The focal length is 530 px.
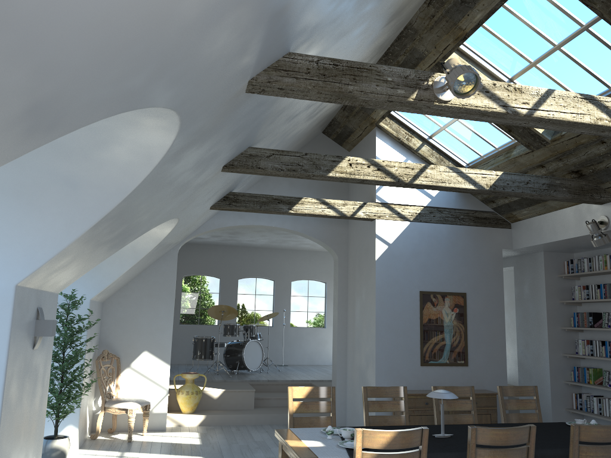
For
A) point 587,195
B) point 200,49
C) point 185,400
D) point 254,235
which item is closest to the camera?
point 200,49

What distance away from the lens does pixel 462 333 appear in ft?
25.1

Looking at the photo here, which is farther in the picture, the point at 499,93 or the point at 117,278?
the point at 117,278

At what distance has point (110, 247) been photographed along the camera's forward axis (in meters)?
4.71

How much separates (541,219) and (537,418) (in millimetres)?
3025

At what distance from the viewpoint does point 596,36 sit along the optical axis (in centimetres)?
489

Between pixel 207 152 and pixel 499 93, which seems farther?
pixel 207 152

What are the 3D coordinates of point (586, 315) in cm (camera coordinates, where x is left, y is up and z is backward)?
(-409, -125, -770)

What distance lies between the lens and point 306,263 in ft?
45.6

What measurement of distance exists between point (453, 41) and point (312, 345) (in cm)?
958

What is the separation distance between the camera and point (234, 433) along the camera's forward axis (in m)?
7.58

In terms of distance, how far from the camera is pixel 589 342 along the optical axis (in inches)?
300

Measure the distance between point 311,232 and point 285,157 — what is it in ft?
11.2

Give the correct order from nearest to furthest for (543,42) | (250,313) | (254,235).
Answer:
1. (543,42)
2. (254,235)
3. (250,313)

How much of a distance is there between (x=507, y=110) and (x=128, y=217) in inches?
117

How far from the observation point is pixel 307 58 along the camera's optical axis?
3423 mm

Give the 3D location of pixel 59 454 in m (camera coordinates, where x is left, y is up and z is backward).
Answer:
(2.61, -2.40, -5.62)

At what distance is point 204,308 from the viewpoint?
13.2 meters

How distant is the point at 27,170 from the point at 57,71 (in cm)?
197

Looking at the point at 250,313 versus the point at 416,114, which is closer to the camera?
the point at 416,114

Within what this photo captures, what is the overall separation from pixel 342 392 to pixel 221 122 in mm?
5857

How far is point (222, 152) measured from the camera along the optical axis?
464 cm

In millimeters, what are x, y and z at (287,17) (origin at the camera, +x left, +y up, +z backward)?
(94, 1127, -2819)
